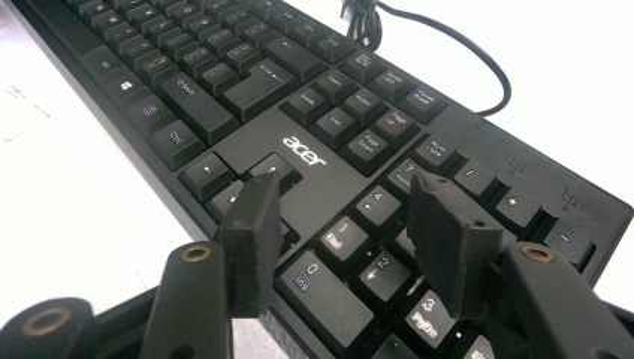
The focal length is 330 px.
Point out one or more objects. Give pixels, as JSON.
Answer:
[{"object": "cable", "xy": [467, 41]}]

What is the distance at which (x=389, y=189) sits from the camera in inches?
5.11

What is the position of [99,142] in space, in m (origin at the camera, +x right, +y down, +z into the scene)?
(-0.112, -0.019, 0.167)

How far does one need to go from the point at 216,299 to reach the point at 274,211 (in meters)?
0.035

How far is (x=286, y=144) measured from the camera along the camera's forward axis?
0.146 meters

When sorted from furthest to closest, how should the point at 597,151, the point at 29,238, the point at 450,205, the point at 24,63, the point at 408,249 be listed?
the point at 24,63
the point at 597,151
the point at 29,238
the point at 408,249
the point at 450,205

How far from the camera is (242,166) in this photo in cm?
13.9

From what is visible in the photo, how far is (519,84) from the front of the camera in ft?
0.663

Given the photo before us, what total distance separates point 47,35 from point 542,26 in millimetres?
337

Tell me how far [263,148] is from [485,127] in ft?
0.334

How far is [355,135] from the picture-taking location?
14.8cm

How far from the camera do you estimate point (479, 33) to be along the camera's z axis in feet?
0.760

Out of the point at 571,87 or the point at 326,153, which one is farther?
the point at 571,87

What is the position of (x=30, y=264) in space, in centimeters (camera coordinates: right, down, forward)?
(-11.6, 3.5, 13.1)

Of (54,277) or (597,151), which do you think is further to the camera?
(597,151)

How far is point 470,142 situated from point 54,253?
0.184 meters

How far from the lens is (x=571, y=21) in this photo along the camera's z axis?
0.809 feet

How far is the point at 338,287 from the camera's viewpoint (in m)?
0.108
